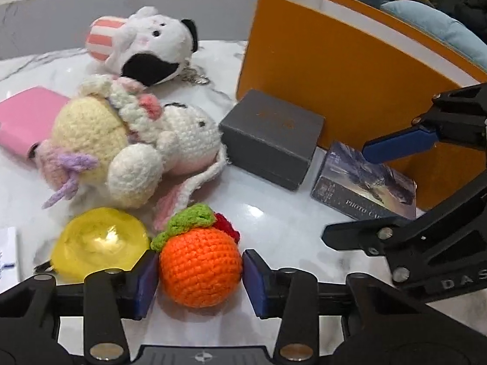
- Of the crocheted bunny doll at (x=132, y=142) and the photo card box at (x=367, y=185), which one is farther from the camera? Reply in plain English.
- Of the photo card box at (x=367, y=185) and the crocheted bunny doll at (x=132, y=142), the one with the larger depth is the photo card box.
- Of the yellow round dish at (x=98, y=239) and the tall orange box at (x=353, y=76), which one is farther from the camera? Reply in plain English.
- Of the tall orange box at (x=353, y=76) and the yellow round dish at (x=98, y=239), the one with the larger depth is the tall orange box.
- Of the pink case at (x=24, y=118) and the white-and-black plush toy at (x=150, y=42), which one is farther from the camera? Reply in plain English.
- Of the white-and-black plush toy at (x=150, y=42) and the pink case at (x=24, y=118), the one with the larger depth is the white-and-black plush toy.
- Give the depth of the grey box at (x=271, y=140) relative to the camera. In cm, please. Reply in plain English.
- The grey box at (x=271, y=140) appears at a camera distance of 23.0 cm.
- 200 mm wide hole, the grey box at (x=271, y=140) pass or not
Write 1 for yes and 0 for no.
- 1
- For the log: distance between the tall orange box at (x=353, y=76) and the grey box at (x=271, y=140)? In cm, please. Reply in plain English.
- The segment joining the tall orange box at (x=353, y=76) and the grey box at (x=271, y=140) has a length of 9.3 cm.
